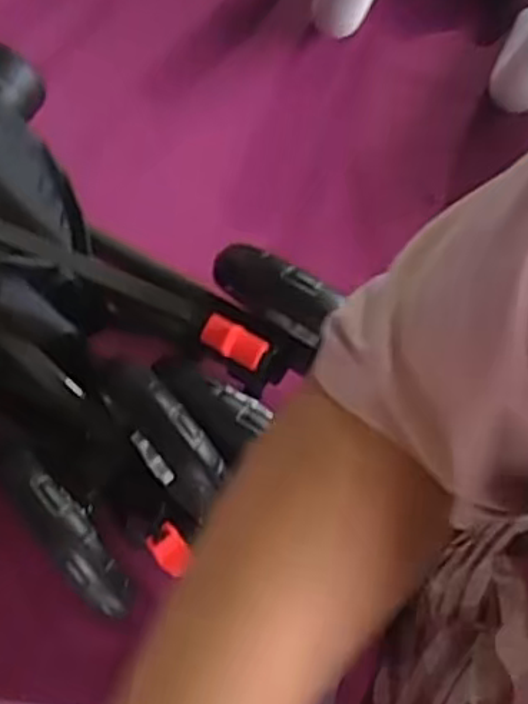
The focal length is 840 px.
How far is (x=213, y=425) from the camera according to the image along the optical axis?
1.644 feet

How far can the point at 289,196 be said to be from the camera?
784 millimetres

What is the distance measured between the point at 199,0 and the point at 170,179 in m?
0.24

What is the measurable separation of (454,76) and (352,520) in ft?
2.44

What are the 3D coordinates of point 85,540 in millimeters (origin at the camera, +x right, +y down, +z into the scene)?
(-102, 108, 468)

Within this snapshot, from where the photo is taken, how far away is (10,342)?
1.768 ft

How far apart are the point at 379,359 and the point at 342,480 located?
0.04m

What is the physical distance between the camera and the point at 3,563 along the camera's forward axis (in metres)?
0.57

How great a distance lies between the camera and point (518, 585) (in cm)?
27.8

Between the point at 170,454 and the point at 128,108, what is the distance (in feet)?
1.29

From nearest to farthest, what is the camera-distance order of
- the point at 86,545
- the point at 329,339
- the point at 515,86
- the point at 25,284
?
the point at 329,339 → the point at 86,545 → the point at 25,284 → the point at 515,86

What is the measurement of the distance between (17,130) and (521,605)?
1.403ft

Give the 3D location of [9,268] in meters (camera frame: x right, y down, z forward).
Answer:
(-0.160, -0.053, 0.519)

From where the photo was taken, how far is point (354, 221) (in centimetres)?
79.8

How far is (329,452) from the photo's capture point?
0.31 meters

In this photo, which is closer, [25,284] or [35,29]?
[25,284]

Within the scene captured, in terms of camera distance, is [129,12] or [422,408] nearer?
[422,408]

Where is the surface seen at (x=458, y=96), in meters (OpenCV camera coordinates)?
(0.210, -0.278, 0.958)

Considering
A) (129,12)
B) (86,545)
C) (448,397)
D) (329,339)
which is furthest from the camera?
(129,12)

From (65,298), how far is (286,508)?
293 mm

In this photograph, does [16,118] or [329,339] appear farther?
[16,118]

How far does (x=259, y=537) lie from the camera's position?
0.30 meters

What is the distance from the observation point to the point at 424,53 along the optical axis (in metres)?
0.90
